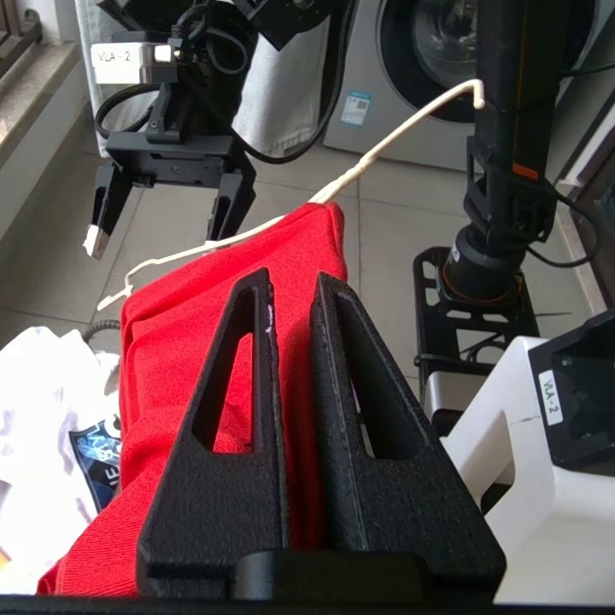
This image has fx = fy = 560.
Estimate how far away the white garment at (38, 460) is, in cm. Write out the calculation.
True size ≈ 31.8 cm
Edges: (38, 327), (38, 578)
Size in the image = 578 - 327 = 251 px
Depth = focal length · true size / size in the image = 560 · 31.8 / 251 = 70.9 cm
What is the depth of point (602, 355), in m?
0.371
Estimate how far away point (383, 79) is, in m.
1.496
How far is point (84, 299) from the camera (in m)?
1.290
